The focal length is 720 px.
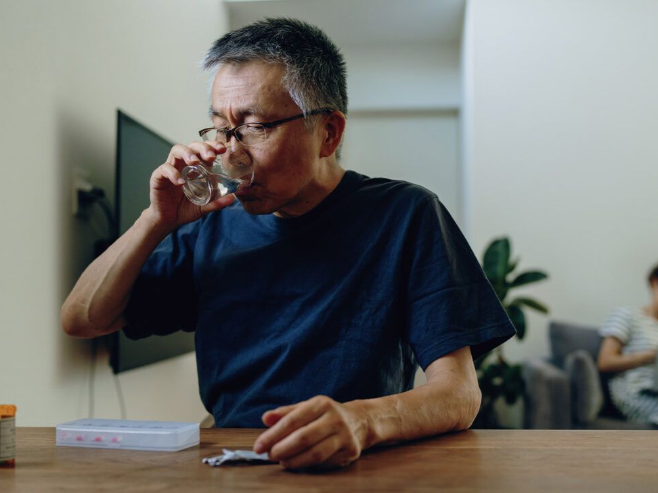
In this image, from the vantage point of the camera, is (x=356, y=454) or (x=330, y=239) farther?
(x=330, y=239)

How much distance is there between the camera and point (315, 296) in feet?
4.28

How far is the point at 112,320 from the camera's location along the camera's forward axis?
55.2 inches

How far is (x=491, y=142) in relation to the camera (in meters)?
4.65

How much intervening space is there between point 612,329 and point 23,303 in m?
2.93

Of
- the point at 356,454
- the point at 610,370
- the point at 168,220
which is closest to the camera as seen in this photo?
the point at 356,454

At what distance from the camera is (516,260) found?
4068mm

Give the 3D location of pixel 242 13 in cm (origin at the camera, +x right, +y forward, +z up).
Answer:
(-58, 488, 157)

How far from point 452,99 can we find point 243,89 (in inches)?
173

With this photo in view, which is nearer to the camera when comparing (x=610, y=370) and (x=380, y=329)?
(x=380, y=329)

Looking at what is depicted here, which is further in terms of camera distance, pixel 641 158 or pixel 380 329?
pixel 641 158

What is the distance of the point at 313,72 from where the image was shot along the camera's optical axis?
1326 millimetres

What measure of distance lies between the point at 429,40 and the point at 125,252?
14.8 ft

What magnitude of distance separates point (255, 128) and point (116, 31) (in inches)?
64.1

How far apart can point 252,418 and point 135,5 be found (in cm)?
217

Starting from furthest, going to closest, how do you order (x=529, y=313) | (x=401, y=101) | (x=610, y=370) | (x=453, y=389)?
(x=401, y=101)
(x=529, y=313)
(x=610, y=370)
(x=453, y=389)

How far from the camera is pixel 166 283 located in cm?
144

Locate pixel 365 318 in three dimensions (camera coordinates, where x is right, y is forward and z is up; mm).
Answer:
(64, 1268, -126)

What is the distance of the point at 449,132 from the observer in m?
5.55

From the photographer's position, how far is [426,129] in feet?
18.1

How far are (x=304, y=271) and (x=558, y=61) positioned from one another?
3848 mm

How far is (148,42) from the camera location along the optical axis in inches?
120

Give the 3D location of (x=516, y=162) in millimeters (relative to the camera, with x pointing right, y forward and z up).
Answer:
(1206, 4637, 541)
